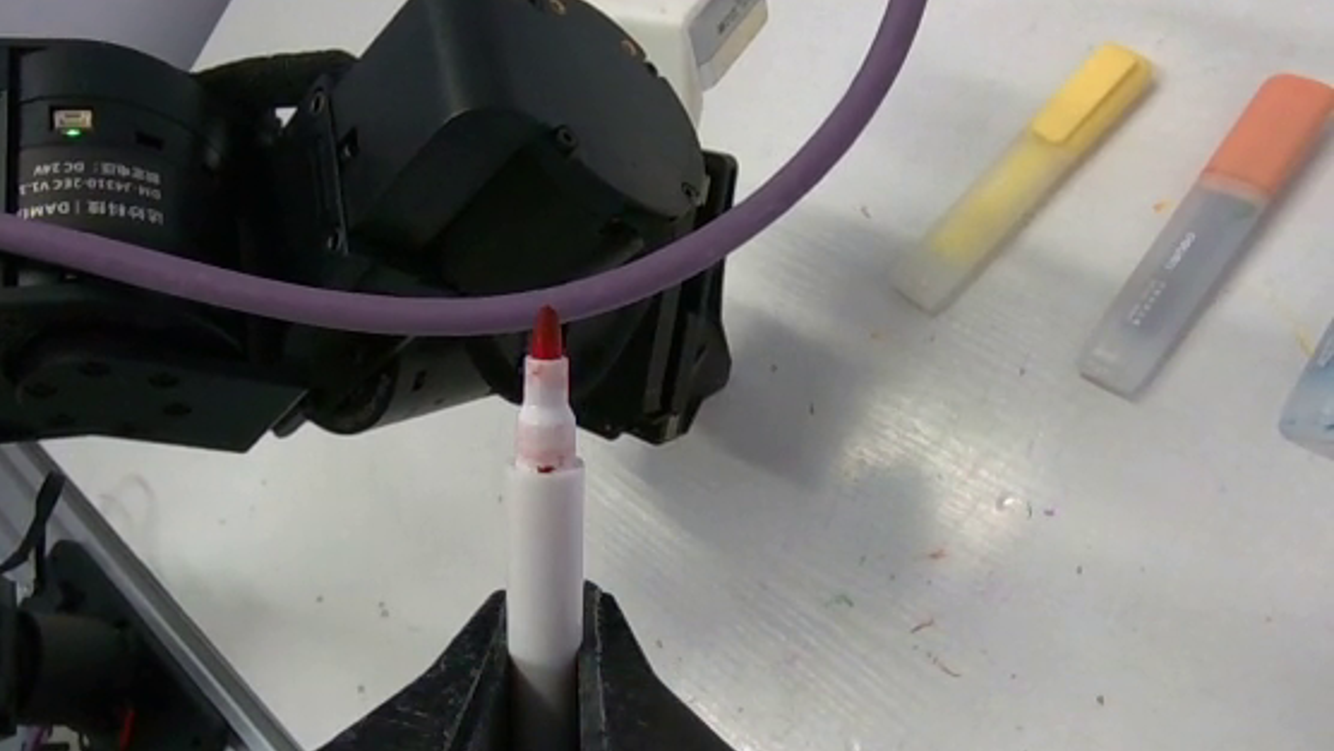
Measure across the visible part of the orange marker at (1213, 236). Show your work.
True size ~ 2.6 cm
Edge pixels: (1176, 211), (1242, 256)
Size in pixels = sqrt((1242 - 1176)**2 + (256 - 211)**2) = 80 px
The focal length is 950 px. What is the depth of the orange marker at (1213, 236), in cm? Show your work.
Distance = focal length * true size / size in pixels = 950 * 2.6 / 80 = 30.9 cm
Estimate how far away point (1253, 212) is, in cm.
31.8
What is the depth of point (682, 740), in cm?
8.6
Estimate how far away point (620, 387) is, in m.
0.320
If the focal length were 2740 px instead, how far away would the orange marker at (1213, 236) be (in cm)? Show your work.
Distance = focal length * true size / size in pixels = 2740 * 2.6 / 80 = 89.0 cm
